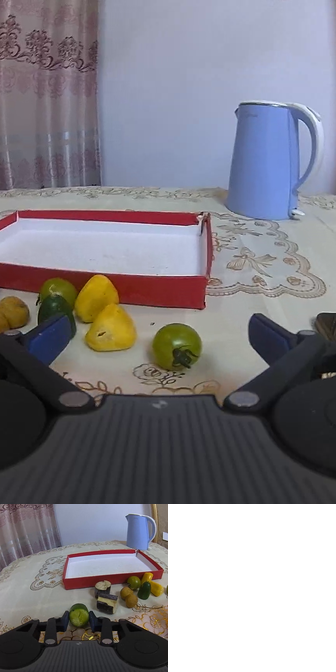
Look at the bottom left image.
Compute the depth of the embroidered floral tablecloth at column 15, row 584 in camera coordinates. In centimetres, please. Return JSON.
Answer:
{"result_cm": 31.2}
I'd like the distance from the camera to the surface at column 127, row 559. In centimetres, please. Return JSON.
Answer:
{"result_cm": 36.3}
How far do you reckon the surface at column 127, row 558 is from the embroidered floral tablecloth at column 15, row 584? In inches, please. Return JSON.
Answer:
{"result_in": 18.6}
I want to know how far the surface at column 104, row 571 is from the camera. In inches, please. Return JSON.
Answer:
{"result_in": 11.8}
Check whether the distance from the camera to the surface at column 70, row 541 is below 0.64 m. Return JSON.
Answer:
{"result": false}
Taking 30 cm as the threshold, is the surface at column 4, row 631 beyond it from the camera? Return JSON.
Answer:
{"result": false}
